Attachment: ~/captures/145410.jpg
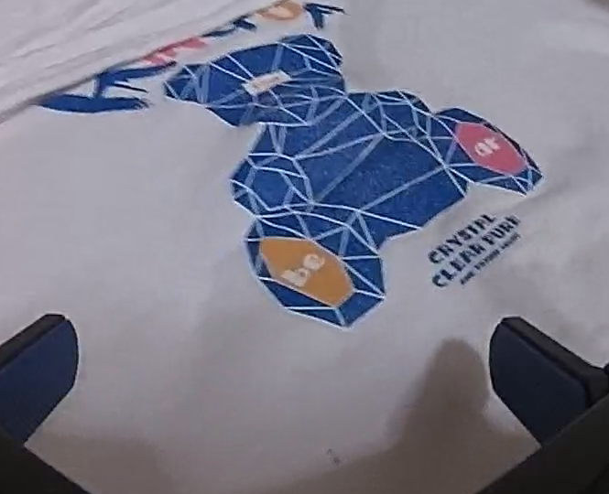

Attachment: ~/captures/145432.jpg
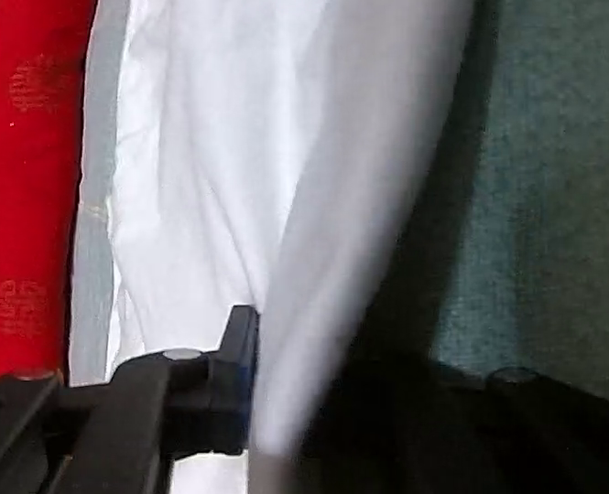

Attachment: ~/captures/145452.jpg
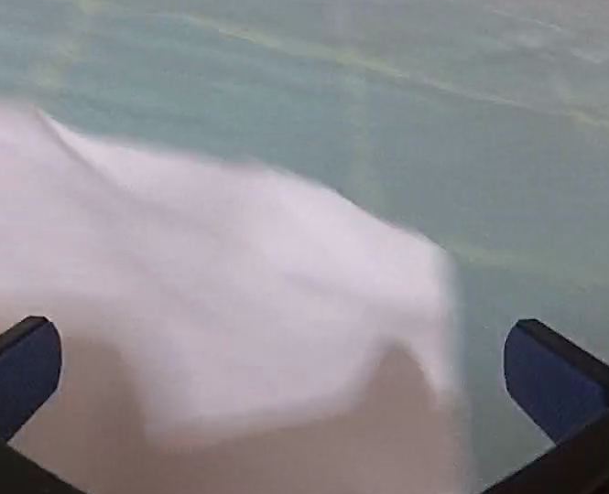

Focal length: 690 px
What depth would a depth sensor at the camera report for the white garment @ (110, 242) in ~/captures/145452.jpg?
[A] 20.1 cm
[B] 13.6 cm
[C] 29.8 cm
A
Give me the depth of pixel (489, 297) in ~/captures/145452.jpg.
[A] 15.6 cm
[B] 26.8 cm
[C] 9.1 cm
B
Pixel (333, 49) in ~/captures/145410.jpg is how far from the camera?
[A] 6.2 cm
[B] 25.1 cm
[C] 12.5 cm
B
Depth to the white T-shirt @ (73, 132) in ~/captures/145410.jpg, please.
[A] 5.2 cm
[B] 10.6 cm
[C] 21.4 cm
C
